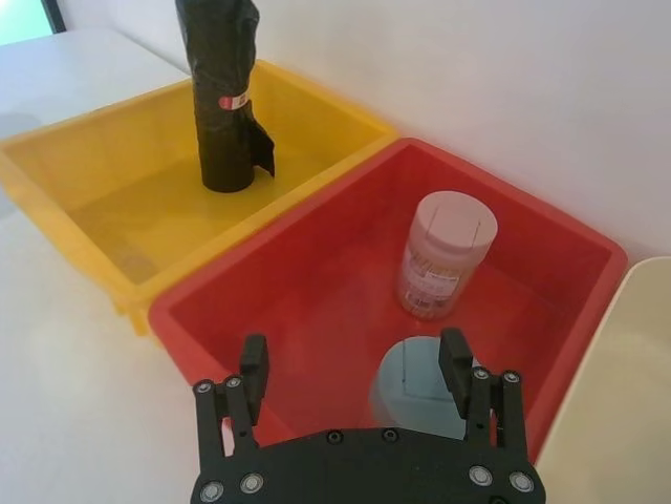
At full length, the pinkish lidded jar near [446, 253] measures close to 3.5 in.
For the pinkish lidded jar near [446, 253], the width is 1.8 in.
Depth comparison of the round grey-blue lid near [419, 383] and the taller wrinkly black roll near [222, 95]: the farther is the taller wrinkly black roll.
